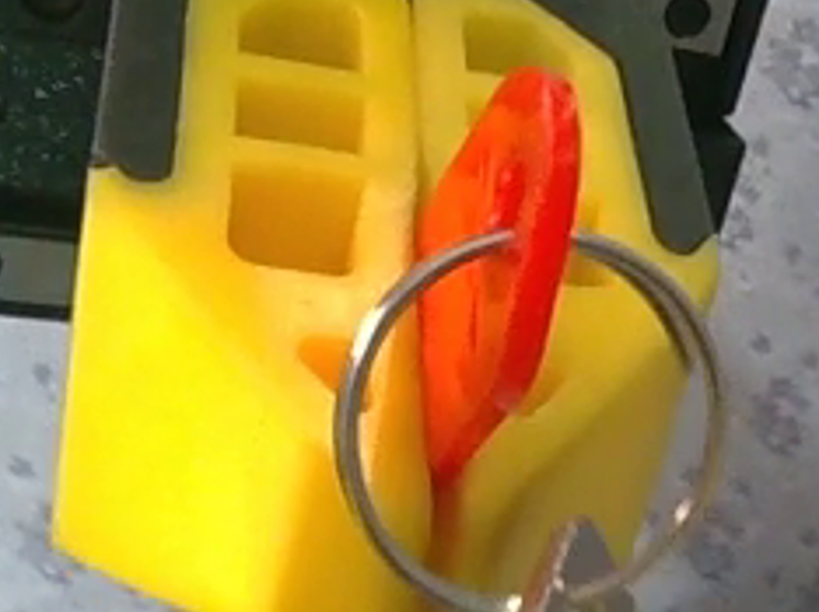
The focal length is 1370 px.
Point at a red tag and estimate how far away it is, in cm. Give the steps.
Location: (516, 173)
Edges: (437, 488), (530, 71)
Span in pixels = sqrt((530 - 437)^2 + (488 - 71)^2) = 427 px
Actual span ≈ 2.8 cm
Distance from the camera = focal length * actual span / span in pixels = 1370 * 2.8 / 427 = 9.0 cm
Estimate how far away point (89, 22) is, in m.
0.145
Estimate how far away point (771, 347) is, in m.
0.782
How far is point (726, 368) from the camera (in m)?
0.781
